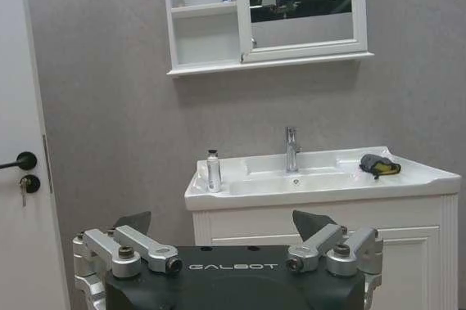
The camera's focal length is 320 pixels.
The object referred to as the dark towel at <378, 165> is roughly 0.14 m long.
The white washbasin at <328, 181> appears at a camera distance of 1.25 m.
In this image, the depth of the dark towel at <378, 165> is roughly 1.16 m.
